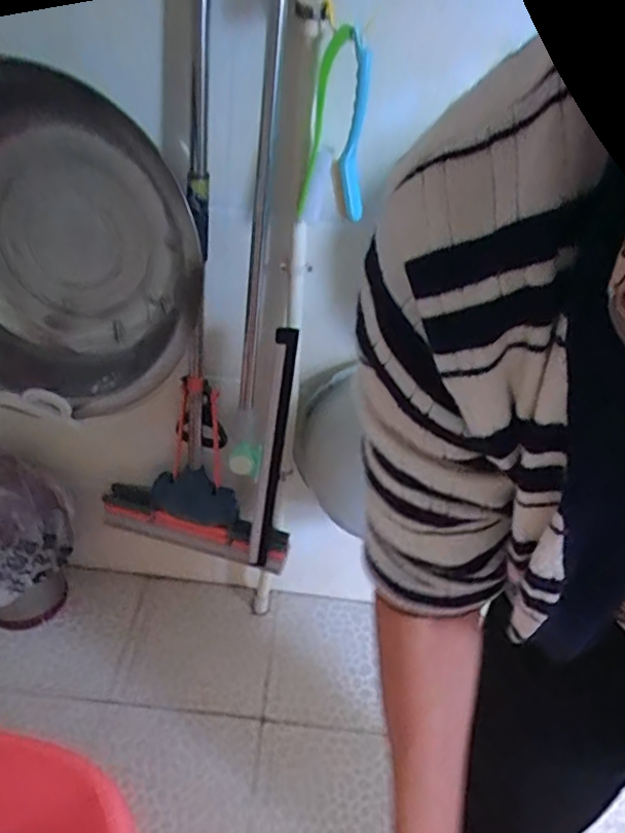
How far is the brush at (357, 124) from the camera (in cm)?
78.5
